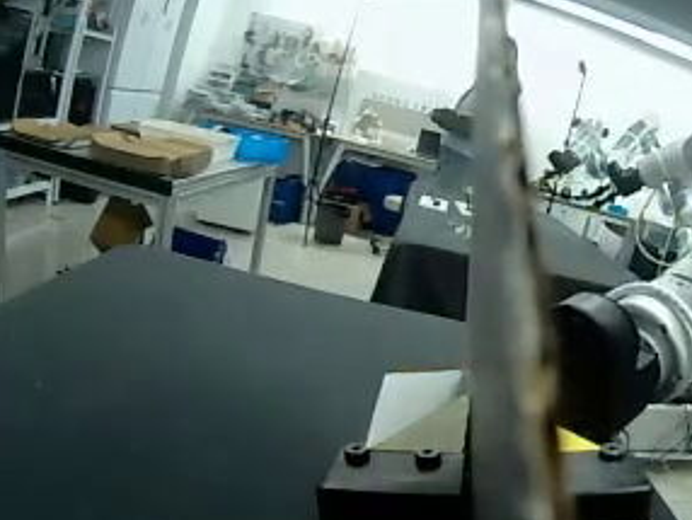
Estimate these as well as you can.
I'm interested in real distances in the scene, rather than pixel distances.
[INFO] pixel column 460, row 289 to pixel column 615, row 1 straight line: 3.96 m
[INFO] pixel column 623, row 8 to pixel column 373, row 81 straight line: 2.40 m
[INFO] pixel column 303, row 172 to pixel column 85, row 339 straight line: 4.02 m
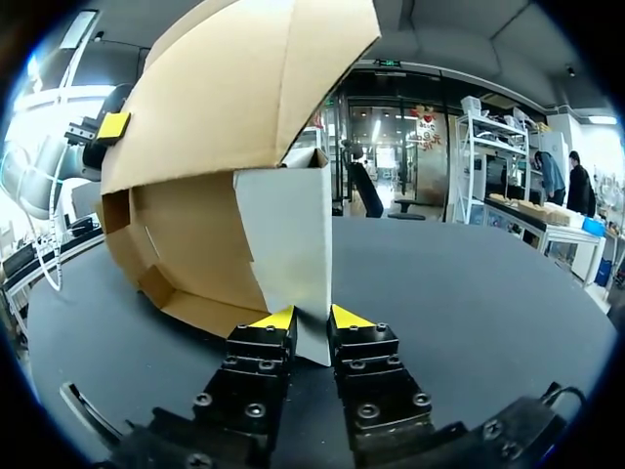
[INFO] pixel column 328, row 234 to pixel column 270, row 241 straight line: 0.03 m
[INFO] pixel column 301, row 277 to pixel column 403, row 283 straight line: 0.18 m
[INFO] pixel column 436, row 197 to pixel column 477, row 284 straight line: 3.20 m
